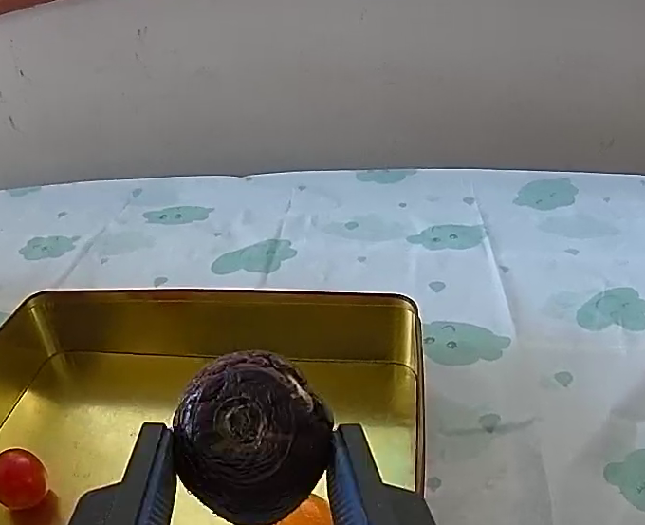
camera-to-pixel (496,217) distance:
48.8 cm
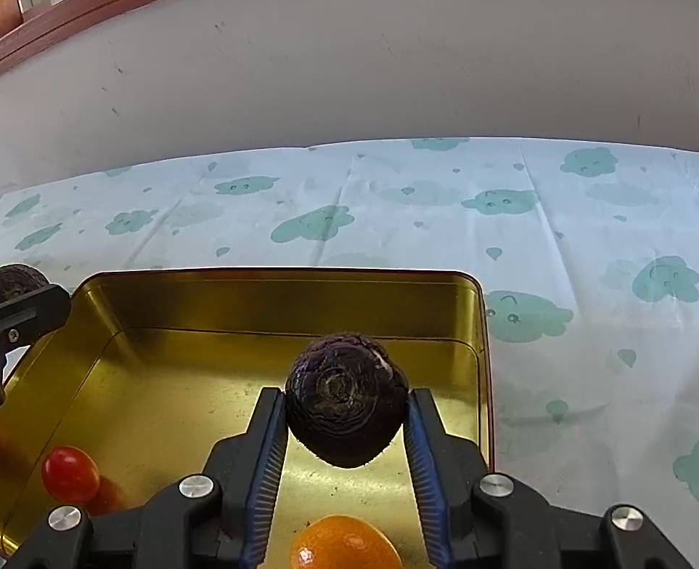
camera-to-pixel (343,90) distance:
55.9 cm
